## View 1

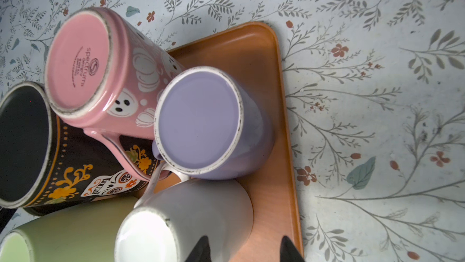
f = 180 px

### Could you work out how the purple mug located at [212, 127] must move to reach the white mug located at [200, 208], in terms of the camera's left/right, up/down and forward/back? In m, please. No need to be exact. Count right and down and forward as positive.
-0.01, 0.05, 0.01

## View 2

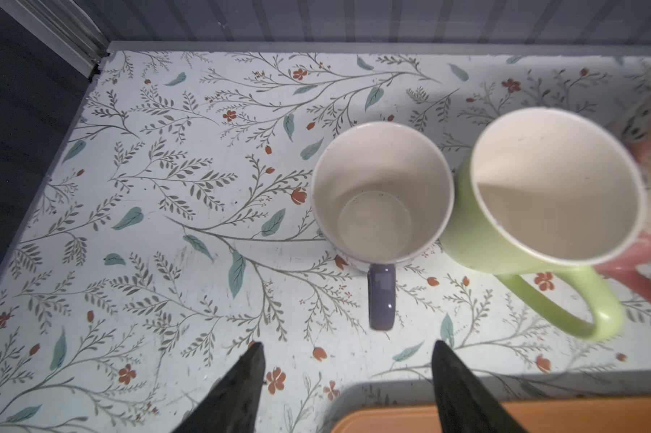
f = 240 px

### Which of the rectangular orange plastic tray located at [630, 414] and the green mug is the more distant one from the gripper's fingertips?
rectangular orange plastic tray

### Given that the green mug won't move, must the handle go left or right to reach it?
right

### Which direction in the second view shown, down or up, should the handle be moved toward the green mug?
up

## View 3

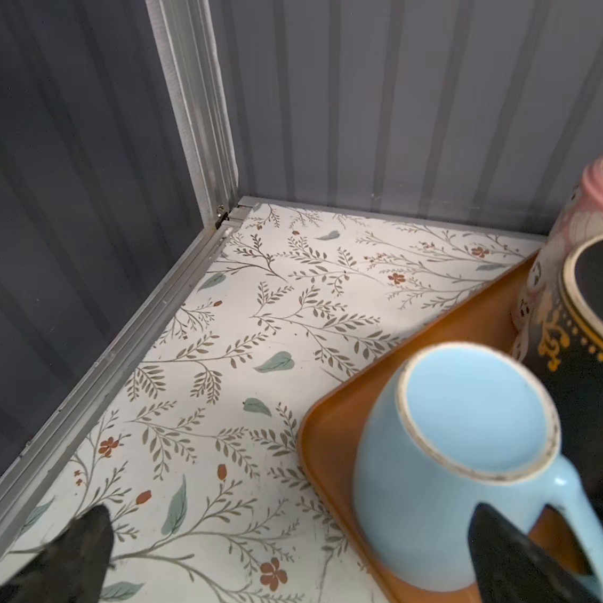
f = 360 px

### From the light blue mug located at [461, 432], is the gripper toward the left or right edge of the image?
left

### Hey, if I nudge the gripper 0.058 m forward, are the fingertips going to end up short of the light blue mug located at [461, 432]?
No

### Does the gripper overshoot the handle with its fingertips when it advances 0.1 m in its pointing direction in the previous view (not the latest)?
Yes

